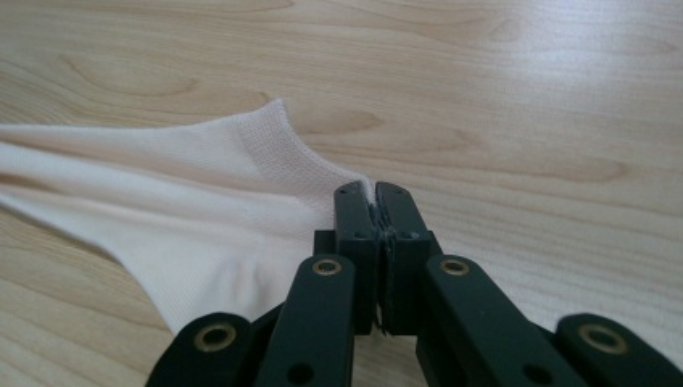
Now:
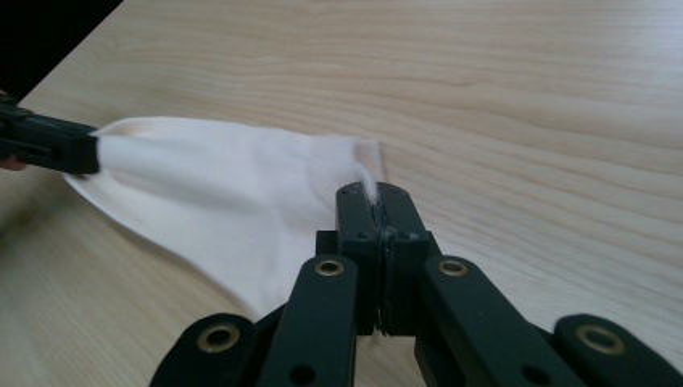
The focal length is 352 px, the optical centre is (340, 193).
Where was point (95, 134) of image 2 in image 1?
moved
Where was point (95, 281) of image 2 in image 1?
out of view
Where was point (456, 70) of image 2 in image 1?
hidden
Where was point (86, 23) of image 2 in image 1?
out of view
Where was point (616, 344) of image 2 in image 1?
on the gripper
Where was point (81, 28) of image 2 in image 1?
out of view
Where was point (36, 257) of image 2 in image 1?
out of view
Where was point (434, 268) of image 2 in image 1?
on the gripper
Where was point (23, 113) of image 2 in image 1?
moved
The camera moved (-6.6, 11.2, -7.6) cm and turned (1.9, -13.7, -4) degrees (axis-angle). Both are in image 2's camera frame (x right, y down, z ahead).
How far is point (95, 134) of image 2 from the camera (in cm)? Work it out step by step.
Same point in image 1: it moved, so can't triangulate
Estimated depth ≈ 20.4 cm
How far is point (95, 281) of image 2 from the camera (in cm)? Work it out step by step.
Same point in image 1: out of view, so can't triangulate
Estimated depth ≈ 20.4 cm
